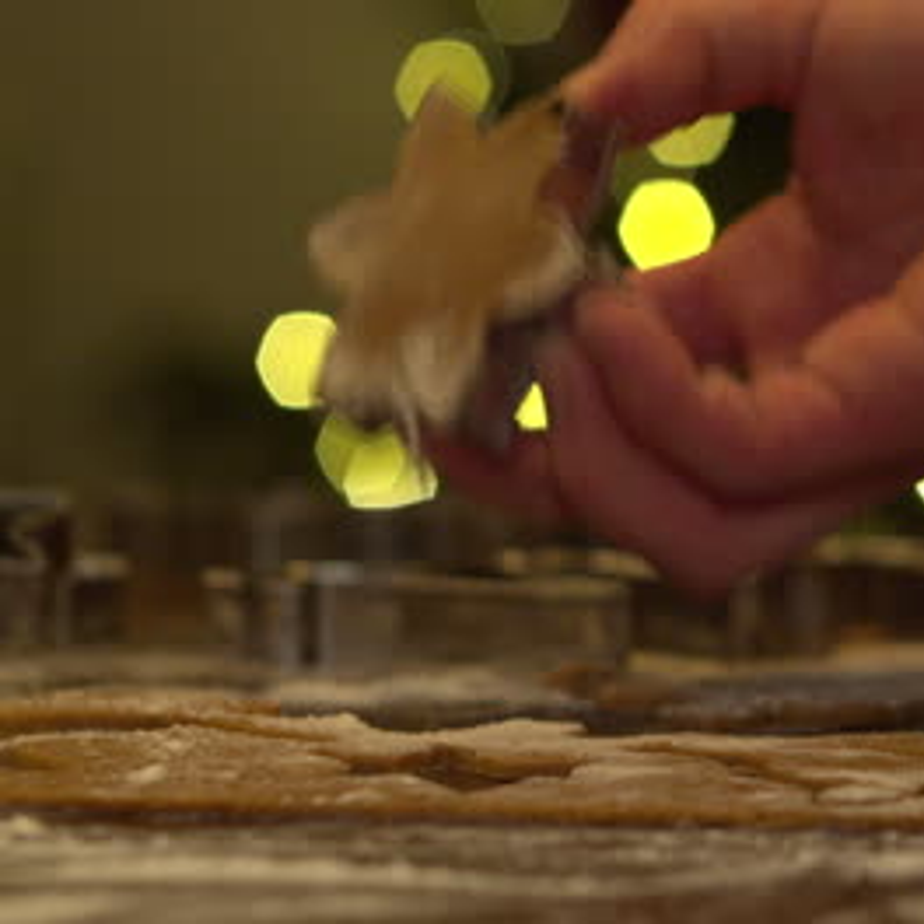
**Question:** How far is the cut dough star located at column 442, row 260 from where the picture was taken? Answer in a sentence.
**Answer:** From the viewpoint of this photo, the cut dough star located at column 442, row 260 is 46.5 cm away.

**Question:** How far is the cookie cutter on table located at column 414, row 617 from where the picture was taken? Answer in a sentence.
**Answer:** From the viewpoint of this photo, the cookie cutter on table located at column 414, row 617 is 57.7 cm away.

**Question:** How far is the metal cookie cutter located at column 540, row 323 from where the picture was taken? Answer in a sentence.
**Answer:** From the viewpoint of this photo, the metal cookie cutter located at column 540, row 323 is 45.8 cm away.

